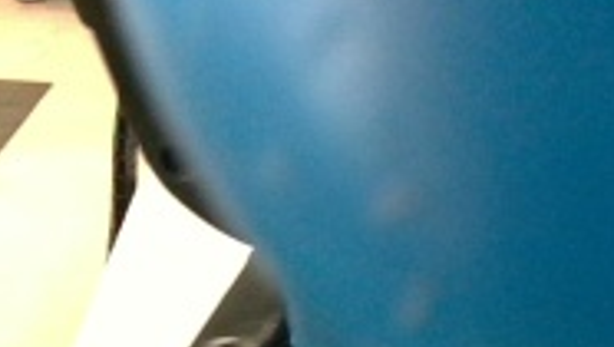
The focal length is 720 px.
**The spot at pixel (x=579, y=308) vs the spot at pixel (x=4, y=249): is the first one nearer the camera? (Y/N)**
Y

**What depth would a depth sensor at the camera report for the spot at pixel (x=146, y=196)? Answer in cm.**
About 32.3 cm

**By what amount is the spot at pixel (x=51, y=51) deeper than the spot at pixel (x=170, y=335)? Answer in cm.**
About 159.3 cm

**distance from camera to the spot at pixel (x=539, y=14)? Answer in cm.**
About 4.0 cm

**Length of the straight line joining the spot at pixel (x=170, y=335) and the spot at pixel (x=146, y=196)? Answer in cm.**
About 8.1 cm

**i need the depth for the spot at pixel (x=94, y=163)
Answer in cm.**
About 148.8 cm

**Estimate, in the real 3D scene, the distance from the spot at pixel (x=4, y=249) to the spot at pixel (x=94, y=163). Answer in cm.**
About 25.8 cm

